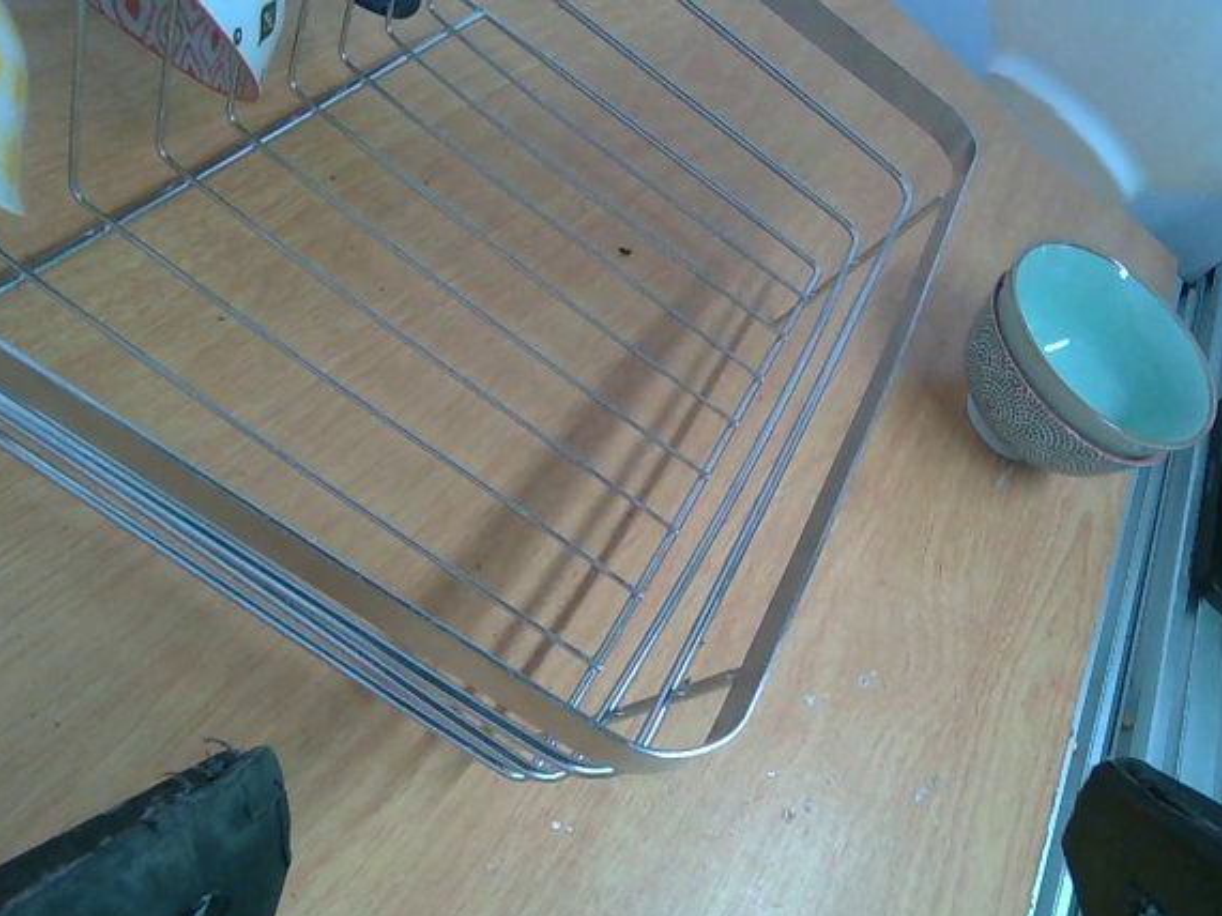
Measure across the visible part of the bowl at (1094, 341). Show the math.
Actual span ≈ 11.5 cm
Edge pixels: (1016, 263), (1195, 442)
Span in pixels = sqrt((1195 - 1016)^2 + (442 - 263)^2) = 253 px
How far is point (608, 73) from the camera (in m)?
0.439
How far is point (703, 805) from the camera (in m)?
0.271
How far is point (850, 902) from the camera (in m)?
0.278
